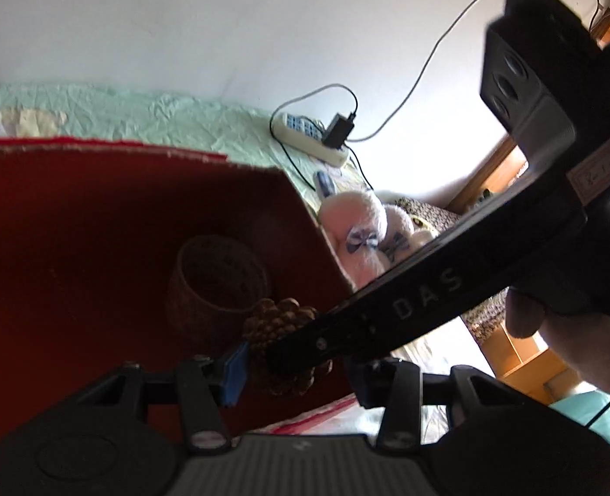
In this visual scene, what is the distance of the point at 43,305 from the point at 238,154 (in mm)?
372

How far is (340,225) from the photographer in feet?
1.067

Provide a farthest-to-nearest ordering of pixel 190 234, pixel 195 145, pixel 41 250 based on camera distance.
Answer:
pixel 195 145, pixel 190 234, pixel 41 250

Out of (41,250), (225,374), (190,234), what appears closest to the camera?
(225,374)

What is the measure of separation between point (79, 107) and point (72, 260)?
31.5 centimetres

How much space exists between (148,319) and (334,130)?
1.664 ft

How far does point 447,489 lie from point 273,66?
67.2 centimetres

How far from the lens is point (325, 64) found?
616 mm

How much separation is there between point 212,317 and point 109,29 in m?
0.516

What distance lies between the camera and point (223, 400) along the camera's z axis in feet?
0.308

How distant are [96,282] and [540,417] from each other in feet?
0.928

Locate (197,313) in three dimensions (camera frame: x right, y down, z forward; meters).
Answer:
(-0.075, 0.046, 0.218)

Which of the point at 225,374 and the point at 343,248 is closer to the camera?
the point at 225,374

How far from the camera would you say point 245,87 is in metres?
0.586

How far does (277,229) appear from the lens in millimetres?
268

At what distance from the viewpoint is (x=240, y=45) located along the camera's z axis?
0.502m

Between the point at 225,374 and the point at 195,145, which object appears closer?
the point at 225,374

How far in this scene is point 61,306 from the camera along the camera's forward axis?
195mm

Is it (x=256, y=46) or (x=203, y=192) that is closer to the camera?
(x=203, y=192)

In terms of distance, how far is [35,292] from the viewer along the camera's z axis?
0.187 m

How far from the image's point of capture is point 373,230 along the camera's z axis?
319mm

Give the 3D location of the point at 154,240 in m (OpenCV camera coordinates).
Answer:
(-0.122, -0.008, 0.246)

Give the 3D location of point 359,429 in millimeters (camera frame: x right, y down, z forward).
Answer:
(49, 163, 259)
